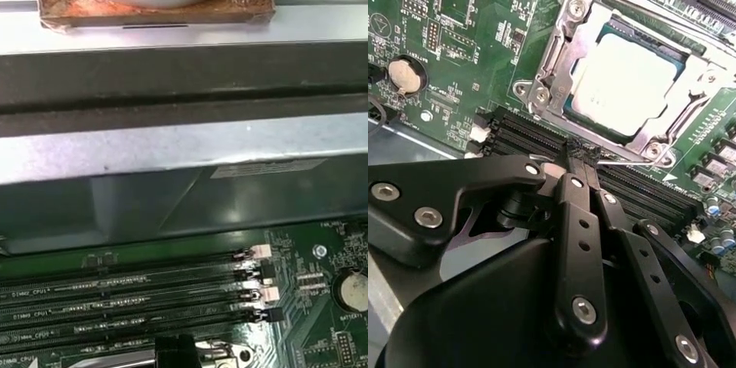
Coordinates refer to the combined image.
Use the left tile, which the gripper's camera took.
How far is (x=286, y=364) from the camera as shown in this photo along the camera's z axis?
19.6 centimetres

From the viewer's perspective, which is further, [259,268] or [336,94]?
[259,268]

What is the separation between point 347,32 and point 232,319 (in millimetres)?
218

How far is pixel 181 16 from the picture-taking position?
0.259m

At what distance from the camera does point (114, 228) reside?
0.523 feet

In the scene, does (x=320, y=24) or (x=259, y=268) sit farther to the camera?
(x=320, y=24)

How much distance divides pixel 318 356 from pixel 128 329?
100mm

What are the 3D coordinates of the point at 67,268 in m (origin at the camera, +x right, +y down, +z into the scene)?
(-0.058, 0.042, 0.187)

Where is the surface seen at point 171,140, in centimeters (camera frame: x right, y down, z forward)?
(-0.2, -0.6, 5.5)

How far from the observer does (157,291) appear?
19.2cm

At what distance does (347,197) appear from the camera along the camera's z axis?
172mm

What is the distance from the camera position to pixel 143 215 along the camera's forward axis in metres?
0.141

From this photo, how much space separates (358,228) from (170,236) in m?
0.111

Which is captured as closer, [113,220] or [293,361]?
[113,220]

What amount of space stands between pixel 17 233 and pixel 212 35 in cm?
18.8

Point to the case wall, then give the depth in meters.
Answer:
[136, 158], 0.054 meters

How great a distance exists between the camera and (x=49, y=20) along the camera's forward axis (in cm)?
24.0

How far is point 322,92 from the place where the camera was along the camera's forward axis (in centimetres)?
6.2
